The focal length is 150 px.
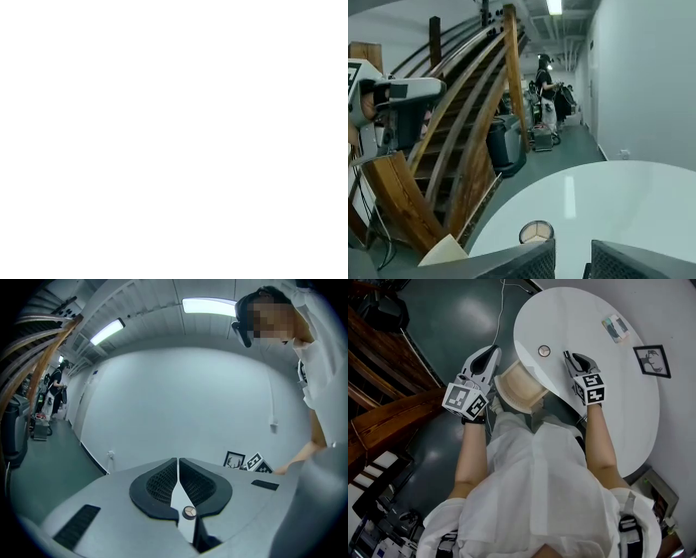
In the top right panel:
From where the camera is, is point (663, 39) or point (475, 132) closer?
point (663, 39)

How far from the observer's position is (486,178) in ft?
5.14

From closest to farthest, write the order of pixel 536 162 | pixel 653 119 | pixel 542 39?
pixel 653 119, pixel 536 162, pixel 542 39

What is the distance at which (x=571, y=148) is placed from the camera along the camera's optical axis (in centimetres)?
241.5

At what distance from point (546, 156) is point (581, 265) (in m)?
2.17

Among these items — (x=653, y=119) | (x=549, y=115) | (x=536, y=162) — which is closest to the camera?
(x=653, y=119)

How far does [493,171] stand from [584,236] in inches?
63.81

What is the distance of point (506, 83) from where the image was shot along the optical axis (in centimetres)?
224.6

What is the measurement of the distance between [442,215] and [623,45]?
74.58 inches

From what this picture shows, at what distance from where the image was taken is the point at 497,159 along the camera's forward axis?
1854 mm

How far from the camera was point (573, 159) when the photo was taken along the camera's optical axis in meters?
2.02

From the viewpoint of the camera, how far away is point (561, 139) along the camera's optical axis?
9.499 feet

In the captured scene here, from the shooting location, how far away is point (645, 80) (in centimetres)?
68.9

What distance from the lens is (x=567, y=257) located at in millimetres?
152

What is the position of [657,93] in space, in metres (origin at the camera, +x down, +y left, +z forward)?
(-0.272, -0.657, 0.574)

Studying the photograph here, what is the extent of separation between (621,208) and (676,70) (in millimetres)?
662

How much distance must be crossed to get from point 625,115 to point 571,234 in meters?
1.17

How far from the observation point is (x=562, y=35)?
122.11 inches

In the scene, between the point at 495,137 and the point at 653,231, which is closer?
the point at 653,231

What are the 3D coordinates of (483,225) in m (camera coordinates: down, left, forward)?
(0.712, 0.369, 1.215)

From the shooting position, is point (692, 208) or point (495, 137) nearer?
point (692, 208)

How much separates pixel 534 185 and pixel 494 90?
175.0cm

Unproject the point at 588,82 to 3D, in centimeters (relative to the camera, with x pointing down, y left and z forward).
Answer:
(-123.4, -127.5, 290.9)
